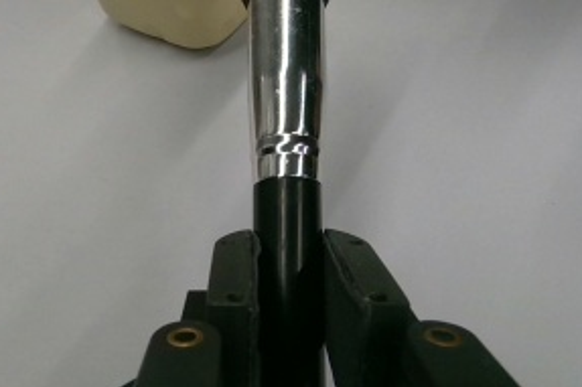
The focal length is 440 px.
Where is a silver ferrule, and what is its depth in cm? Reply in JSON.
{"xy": [286, 21], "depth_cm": 9.1}
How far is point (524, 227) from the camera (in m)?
0.169
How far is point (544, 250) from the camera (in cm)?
16.4
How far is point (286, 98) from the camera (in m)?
0.088
